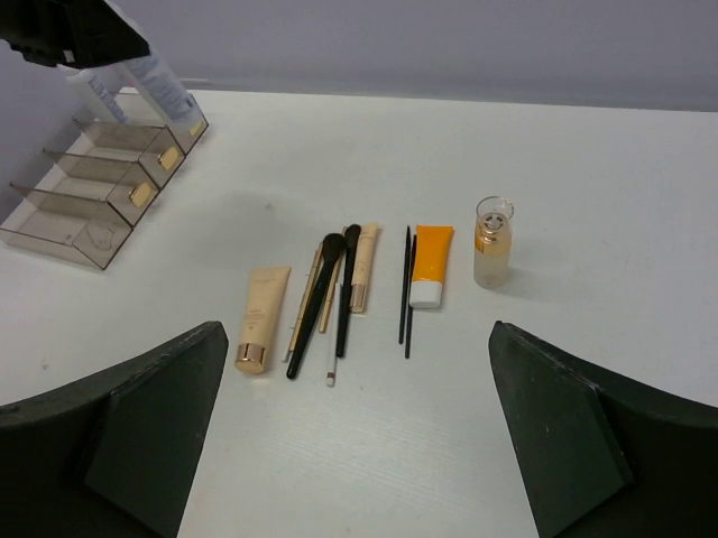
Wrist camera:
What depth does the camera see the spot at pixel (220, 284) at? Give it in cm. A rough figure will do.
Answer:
57cm
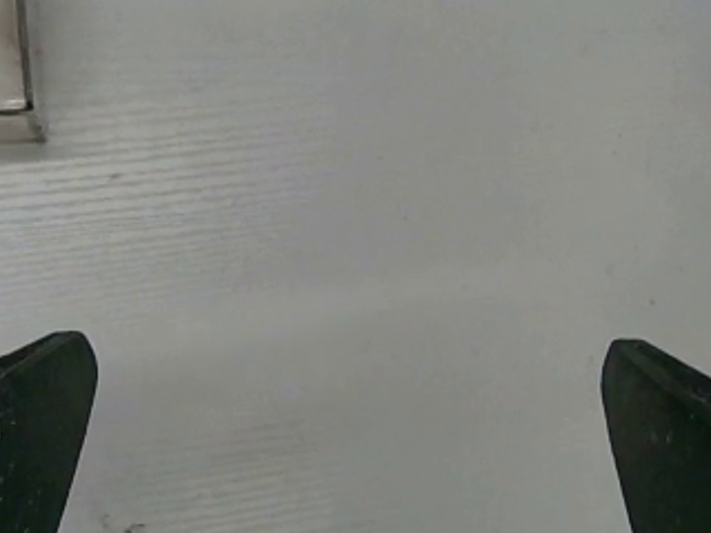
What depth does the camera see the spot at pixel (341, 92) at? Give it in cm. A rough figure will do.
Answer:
34cm
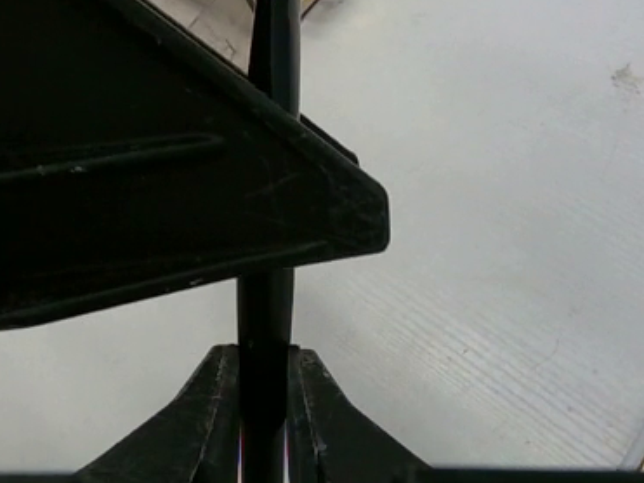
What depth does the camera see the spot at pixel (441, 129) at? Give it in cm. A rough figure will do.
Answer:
40cm
